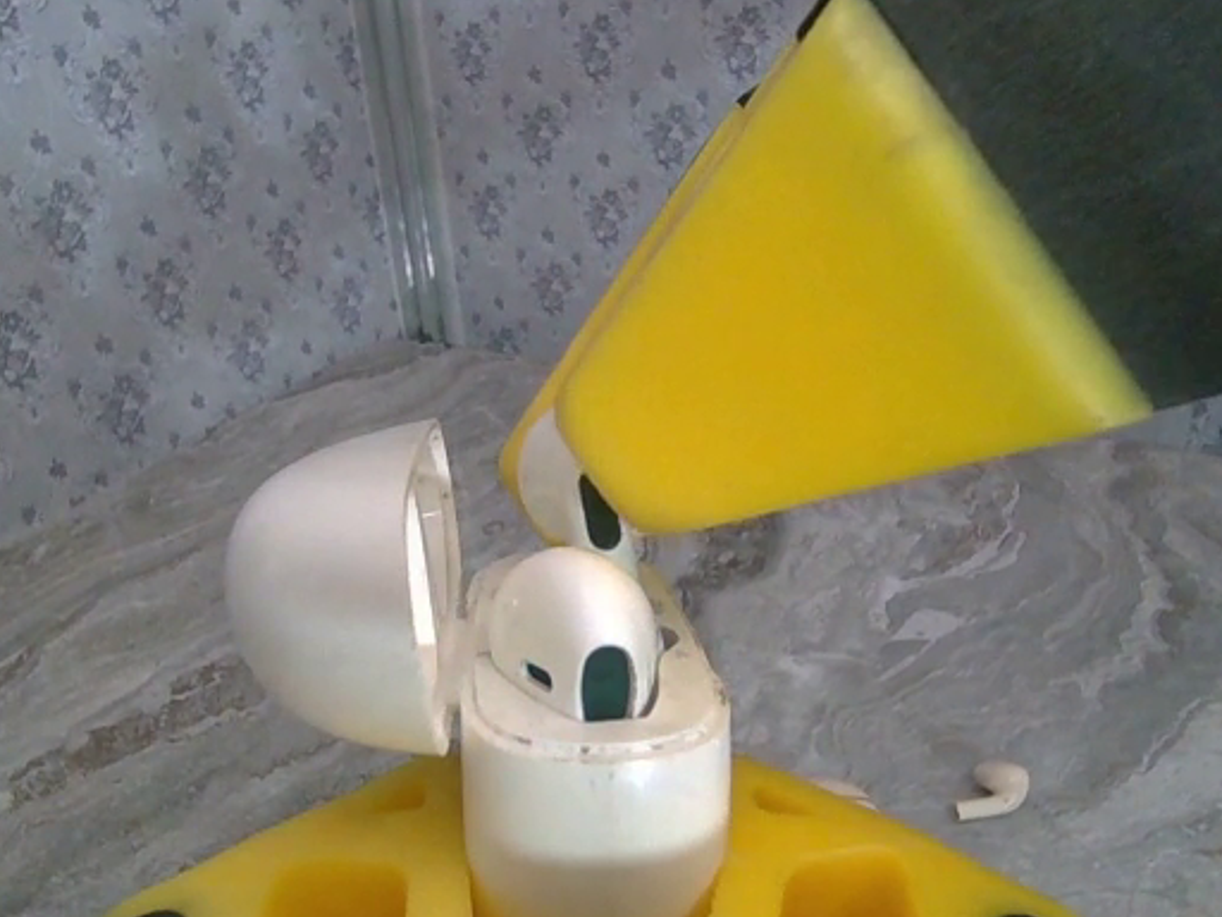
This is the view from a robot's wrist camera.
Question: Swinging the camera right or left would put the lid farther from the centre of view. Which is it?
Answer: Right

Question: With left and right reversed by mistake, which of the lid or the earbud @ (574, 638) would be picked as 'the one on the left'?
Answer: The earbud

